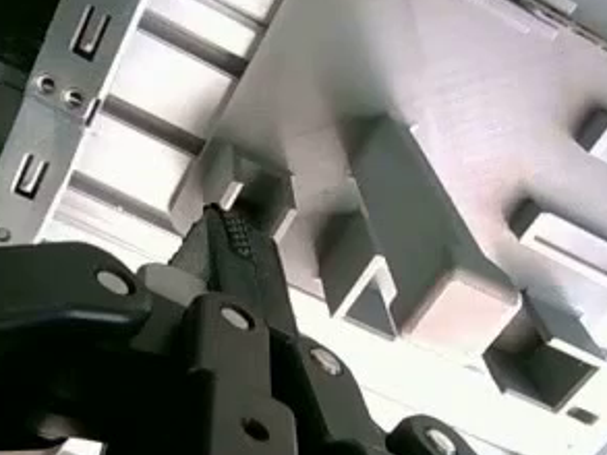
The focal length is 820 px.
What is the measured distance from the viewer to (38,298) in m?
0.101

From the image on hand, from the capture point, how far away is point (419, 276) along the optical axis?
261 mm

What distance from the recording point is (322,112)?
36.7cm

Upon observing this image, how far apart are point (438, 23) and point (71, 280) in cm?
27.5

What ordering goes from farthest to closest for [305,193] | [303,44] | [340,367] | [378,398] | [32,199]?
[378,398] > [305,193] > [303,44] > [32,199] > [340,367]

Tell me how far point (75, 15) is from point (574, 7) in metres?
0.219

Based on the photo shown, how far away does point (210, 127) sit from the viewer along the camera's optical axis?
0.370m

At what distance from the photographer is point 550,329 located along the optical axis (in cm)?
39.0

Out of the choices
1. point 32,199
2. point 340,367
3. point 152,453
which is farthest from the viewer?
point 32,199

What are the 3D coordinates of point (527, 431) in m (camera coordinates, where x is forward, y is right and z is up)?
(0.467, 0.122, -0.113)

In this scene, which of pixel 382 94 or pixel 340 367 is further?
pixel 382 94

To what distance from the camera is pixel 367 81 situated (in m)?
0.363

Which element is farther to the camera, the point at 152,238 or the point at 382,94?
the point at 152,238

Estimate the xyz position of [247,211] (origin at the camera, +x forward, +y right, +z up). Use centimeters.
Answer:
(37.2, -2.6, 0.7)

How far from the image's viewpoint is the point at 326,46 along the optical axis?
35.5 cm

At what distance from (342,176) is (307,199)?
19 millimetres

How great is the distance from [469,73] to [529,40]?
0.086 ft

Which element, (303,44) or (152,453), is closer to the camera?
(152,453)

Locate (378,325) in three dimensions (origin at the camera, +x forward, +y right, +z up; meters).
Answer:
(0.380, 0.033, -0.045)

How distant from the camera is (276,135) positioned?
369 mm

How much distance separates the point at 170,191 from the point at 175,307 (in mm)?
258

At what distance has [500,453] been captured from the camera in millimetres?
475

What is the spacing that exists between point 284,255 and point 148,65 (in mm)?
110
